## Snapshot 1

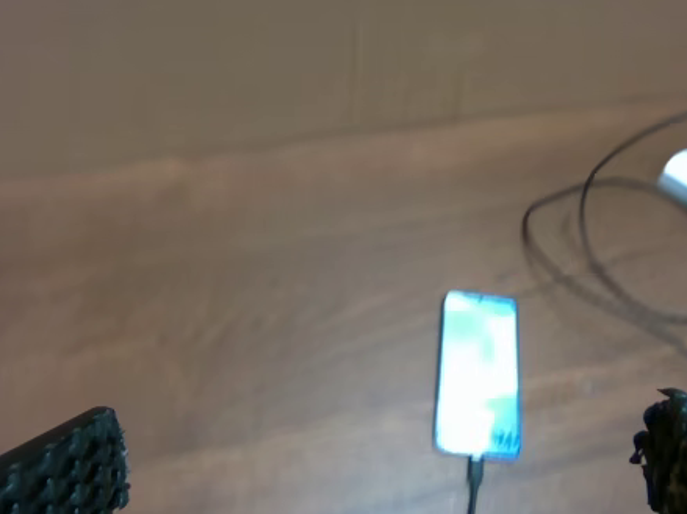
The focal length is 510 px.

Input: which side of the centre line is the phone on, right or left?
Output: right
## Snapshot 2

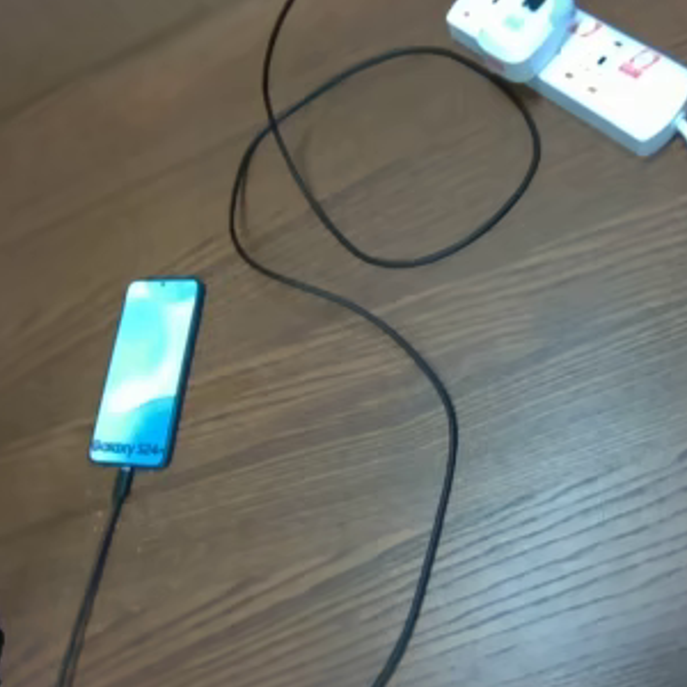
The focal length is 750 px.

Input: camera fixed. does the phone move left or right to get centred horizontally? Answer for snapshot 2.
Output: right
